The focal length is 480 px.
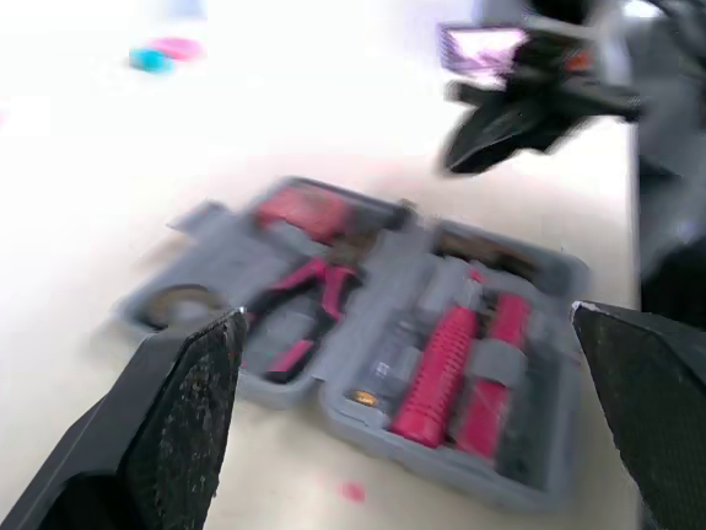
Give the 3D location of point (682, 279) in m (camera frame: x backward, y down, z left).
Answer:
(-0.840, 0.027, -0.592)

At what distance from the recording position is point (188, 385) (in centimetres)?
7.1

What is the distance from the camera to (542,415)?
23.4 cm

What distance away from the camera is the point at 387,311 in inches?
10.80

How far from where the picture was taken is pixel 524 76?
0.25 metres

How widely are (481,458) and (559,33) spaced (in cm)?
21.3

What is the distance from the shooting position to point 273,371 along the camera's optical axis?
23.0 cm

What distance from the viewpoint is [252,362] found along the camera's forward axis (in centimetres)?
23.6

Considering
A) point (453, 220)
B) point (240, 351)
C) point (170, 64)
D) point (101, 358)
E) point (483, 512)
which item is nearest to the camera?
point (240, 351)

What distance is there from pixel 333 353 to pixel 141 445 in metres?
0.19

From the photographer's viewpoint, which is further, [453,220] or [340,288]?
[453,220]

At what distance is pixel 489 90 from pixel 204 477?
0.26 metres

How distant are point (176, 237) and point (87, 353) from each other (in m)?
0.11

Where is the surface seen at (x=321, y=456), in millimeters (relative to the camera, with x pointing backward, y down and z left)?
(-212, 85, 14)

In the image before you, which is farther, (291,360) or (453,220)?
(453,220)

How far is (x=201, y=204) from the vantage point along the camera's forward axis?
0.37 metres

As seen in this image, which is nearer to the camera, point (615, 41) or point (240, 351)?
point (240, 351)

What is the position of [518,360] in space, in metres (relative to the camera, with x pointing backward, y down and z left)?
(-0.253, 0.051, -0.089)

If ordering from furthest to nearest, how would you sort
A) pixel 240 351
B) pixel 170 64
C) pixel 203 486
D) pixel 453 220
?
pixel 170 64, pixel 453 220, pixel 240 351, pixel 203 486

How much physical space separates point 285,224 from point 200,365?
0.27 meters

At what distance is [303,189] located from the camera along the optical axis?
1.226 ft

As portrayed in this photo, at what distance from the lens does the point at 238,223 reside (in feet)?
1.09
